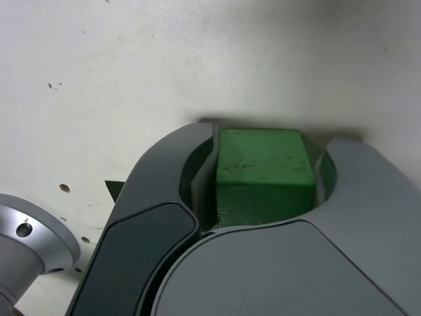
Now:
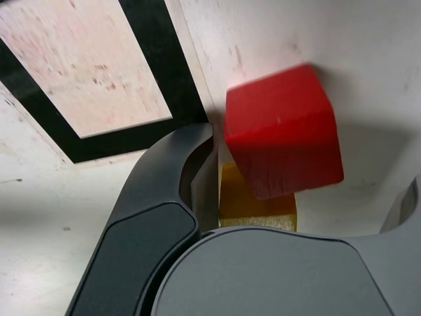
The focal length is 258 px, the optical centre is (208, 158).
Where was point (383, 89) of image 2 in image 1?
out of view
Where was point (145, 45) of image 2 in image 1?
out of view
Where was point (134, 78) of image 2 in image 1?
out of view
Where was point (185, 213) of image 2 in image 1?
on the gripper
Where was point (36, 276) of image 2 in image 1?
out of view
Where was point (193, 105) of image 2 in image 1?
moved
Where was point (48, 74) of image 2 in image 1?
out of view
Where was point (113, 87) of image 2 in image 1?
out of view
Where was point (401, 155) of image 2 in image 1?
out of view
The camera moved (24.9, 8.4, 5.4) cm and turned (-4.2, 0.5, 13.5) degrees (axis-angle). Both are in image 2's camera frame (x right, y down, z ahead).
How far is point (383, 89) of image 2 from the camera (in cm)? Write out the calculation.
Match in image 1: out of view, so can't triangulate
Depth by eye ≈ 12.1 cm
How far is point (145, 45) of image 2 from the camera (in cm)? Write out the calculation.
Match in image 1: out of view, so can't triangulate
Depth by eye ≈ 11.6 cm
